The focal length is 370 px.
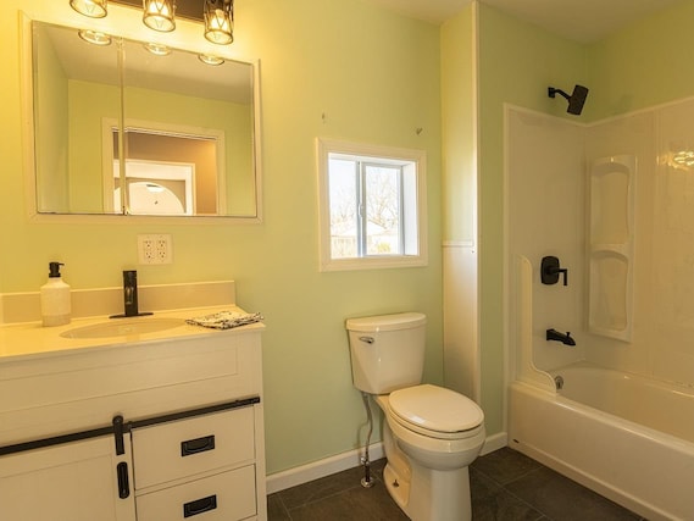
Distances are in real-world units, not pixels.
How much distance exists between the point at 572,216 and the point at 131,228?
2.47 meters

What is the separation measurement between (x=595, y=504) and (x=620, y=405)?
0.84 metres

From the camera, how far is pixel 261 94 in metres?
1.70

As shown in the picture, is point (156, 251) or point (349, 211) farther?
point (349, 211)

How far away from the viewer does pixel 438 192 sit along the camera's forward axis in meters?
2.17

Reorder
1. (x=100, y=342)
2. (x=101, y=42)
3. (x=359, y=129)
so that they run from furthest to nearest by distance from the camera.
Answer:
(x=359, y=129), (x=101, y=42), (x=100, y=342)

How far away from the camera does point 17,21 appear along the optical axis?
1368 millimetres

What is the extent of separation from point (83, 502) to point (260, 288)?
91cm

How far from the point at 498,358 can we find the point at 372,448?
845mm

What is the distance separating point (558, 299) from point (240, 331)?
2001 millimetres

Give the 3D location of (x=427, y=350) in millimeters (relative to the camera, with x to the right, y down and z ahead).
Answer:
(468, 522, 2149)

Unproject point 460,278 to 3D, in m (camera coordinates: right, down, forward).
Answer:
(0.64, 0.10, 2.07)

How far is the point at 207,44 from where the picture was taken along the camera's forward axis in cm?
162

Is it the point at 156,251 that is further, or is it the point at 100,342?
the point at 156,251

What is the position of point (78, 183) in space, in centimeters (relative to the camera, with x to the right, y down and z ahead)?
(-100, -29, 144)

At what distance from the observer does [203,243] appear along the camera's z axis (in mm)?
1619

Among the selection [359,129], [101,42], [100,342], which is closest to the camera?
[100,342]

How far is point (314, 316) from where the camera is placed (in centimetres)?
184

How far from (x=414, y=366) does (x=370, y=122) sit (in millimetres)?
1269

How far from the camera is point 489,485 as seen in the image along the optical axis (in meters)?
1.77

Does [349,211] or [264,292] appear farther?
[349,211]

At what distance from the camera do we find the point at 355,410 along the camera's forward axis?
195 cm

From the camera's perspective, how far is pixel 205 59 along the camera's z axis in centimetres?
161
